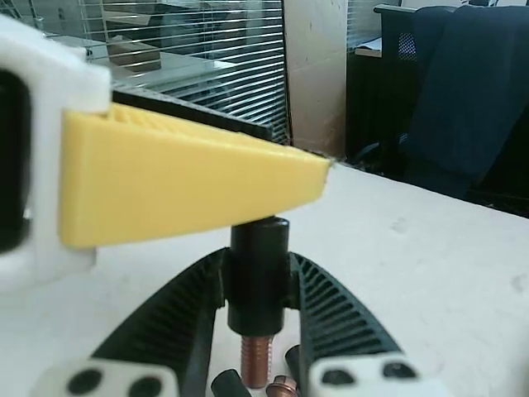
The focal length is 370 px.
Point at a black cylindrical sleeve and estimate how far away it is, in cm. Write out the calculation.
Location: (258, 285)
Edges: (226, 276), (288, 276)
Size in pixels = 288 − 226 = 62 px
True size ≈ 2.0 cm
Distance from the camera = focal length × true size / size in pixels = 370 × 2.0 / 62 = 11.9 cm
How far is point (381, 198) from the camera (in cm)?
42.3
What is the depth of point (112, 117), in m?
0.074
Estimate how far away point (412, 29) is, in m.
0.558
